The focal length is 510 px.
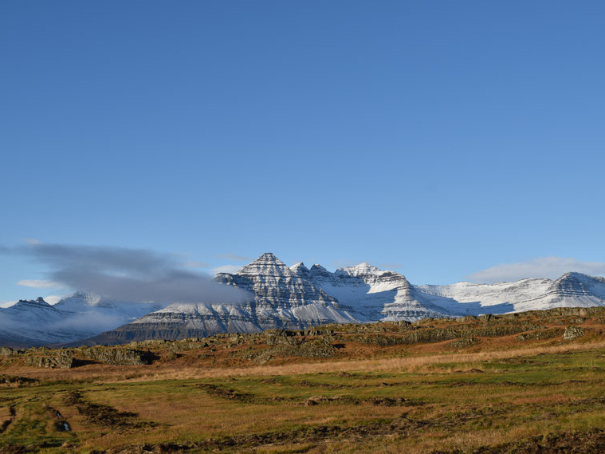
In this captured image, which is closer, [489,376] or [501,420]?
[501,420]

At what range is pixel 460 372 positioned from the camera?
5590cm

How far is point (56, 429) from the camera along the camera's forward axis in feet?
133

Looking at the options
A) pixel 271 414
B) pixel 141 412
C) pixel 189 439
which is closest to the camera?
pixel 189 439

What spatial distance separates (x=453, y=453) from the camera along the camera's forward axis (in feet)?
68.4

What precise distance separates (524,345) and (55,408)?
6550cm

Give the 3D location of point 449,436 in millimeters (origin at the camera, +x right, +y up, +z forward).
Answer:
(7077, -10040, 24652)

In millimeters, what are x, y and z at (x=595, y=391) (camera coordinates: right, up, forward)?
(19949, -11225, 35020)

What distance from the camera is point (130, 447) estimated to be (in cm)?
2990

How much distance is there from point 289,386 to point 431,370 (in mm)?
16800

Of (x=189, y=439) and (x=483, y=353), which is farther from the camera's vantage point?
(x=483, y=353)

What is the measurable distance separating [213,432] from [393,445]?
14293mm

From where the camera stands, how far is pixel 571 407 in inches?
1163

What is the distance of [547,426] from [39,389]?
7403 centimetres

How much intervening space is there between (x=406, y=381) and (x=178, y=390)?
92.6ft

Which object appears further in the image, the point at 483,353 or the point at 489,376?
the point at 483,353

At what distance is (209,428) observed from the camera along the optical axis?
34874 mm

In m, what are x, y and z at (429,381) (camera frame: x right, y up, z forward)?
(12.48, -15.27, 50.59)

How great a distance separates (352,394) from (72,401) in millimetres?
32932

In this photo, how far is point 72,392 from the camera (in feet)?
223

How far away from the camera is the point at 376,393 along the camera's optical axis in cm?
4620

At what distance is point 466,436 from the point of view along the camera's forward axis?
23.8 metres

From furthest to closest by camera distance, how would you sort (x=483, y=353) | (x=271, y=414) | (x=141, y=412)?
(x=483, y=353), (x=141, y=412), (x=271, y=414)
